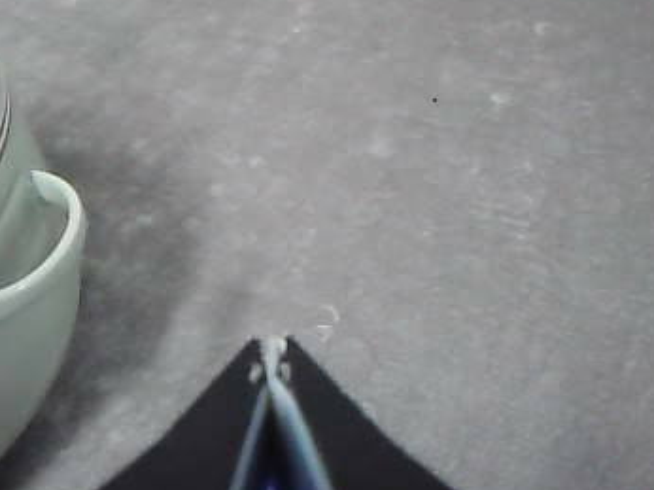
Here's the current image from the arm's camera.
Q1. Check if the point at (484, 396) is closer to camera than the point at (454, 4).
a: No
b: Yes
A1. b: Yes

Q2. camera to the point at (348, 89) distance pls
a: 12.6 inches
b: 21.3 inches
A2. b: 21.3 inches

Q3. Between the point at (499, 258) and the point at (348, 89), what's the distance?
a: 6.4 inches
b: 3.2 inches
A3. a: 6.4 inches

Q4. What's the camera depth reading for the point at (193, 352)?
a: 23.3 inches
b: 16.2 inches
c: 11.2 inches
A4. b: 16.2 inches

Q5. Quick one: depth of the point at (552, 250)?
a: 26.9 inches
b: 40.9 inches
c: 62.4 inches
d: 17.6 inches
A5. d: 17.6 inches

Q6. Estimate the distance between the camera and the point at (465, 250).
a: 17.7 inches
b: 4.8 inches
c: 9.2 inches
A6. a: 17.7 inches

